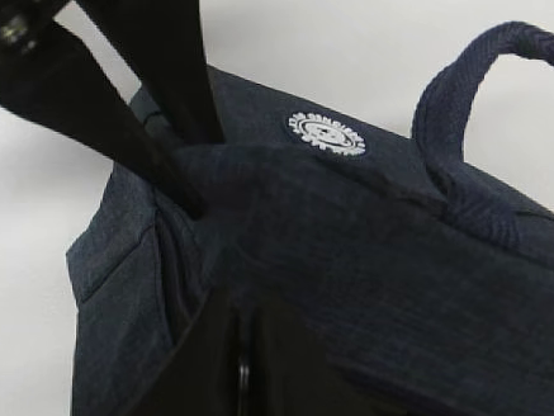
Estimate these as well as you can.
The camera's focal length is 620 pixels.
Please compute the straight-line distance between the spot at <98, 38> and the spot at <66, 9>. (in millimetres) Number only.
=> 21
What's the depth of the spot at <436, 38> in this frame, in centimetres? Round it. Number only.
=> 38
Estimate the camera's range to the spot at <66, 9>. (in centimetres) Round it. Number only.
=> 32
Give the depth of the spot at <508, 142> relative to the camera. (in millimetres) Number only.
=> 393
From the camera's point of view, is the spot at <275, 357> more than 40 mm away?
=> yes
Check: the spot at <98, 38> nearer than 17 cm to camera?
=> no
